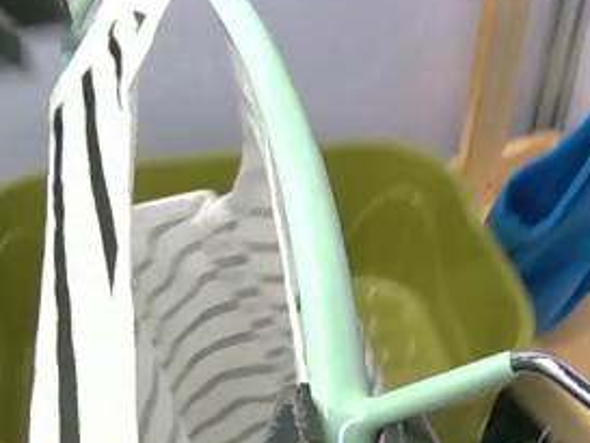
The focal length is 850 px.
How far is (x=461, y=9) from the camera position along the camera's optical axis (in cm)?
84.6

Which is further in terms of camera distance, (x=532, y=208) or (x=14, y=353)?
(x=14, y=353)

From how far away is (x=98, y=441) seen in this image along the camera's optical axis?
0.665ft

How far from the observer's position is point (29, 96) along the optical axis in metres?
0.721

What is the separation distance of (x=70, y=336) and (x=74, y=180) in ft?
0.152

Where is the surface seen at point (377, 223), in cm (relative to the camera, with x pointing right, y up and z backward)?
(7.3, -0.3, -74.4)

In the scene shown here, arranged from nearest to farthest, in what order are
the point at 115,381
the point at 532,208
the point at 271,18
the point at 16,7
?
the point at 115,381
the point at 16,7
the point at 532,208
the point at 271,18

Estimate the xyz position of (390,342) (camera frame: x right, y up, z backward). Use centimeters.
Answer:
(8.3, -10.5, -72.7)

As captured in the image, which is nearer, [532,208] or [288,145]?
[288,145]

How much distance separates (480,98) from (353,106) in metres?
0.129

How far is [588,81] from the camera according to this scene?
90.9 cm

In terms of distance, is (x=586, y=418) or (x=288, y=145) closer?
(x=288, y=145)

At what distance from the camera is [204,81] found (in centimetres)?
77.7

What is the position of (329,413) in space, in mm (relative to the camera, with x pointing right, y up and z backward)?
(5, -29, -125)

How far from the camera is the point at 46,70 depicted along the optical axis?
0.713 meters

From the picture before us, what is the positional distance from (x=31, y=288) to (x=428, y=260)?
1.076ft

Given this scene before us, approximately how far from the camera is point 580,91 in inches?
36.55

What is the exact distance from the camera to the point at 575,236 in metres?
0.584

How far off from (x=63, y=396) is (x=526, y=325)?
387 millimetres

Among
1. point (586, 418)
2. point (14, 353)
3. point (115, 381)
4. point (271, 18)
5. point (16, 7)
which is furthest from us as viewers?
point (271, 18)

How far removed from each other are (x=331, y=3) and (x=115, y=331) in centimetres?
62.0

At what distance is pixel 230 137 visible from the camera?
82.3cm

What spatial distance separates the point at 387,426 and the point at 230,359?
0.482 feet
